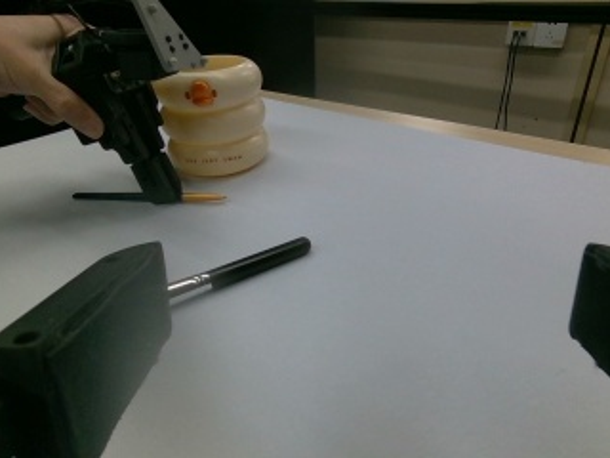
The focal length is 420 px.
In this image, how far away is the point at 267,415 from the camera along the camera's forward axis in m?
0.191

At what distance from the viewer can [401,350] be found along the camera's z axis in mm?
214

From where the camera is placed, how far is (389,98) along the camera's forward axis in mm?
1648

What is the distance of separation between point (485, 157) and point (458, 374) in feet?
0.893

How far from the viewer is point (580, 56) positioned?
3.964 ft

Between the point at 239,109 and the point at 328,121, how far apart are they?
0.562 ft

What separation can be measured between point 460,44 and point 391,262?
4.535ft

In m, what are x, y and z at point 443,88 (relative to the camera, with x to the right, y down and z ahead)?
(0.513, -0.519, 1.499)

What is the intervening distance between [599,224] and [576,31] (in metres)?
1.229

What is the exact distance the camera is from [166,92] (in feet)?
1.208

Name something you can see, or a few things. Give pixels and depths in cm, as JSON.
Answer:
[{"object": "stick", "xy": [204, 199], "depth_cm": 36.7}, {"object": "black-handled makeup brush", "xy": [252, 262], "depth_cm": 27.5}, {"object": "cream ribbed holder", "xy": [214, 115], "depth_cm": 37.5}]

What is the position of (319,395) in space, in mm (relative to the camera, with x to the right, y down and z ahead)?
(7, 79, 197)

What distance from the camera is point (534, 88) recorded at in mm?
1319

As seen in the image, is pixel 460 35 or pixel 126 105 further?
pixel 460 35

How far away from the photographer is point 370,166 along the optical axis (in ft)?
1.332

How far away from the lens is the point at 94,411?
0.215 feet

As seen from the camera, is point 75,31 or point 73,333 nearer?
point 73,333

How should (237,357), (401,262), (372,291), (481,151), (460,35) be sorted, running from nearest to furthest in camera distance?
1. (237,357)
2. (372,291)
3. (401,262)
4. (481,151)
5. (460,35)
